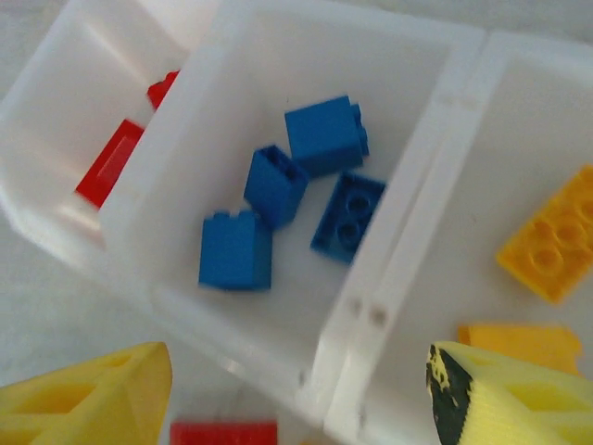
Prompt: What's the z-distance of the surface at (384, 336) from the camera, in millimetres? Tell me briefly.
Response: Its depth is about 125 millimetres.

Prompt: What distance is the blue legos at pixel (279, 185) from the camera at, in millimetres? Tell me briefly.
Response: I'd estimate 206 millimetres.

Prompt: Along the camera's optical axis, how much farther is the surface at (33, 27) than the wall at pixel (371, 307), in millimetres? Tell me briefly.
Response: The surface at (33, 27) sits 234 millimetres further back.

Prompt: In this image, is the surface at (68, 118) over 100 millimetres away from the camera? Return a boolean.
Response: True

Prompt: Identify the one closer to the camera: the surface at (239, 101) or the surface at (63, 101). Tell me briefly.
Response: The surface at (239, 101) is closer.

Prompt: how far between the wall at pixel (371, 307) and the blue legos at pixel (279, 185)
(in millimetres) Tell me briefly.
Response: About 99 millimetres, straight-line.

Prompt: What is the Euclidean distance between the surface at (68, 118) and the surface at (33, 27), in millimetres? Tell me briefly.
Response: Roughly 203 millimetres in a straight line.

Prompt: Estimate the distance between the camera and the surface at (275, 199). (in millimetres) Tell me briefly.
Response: Close to 211 millimetres.

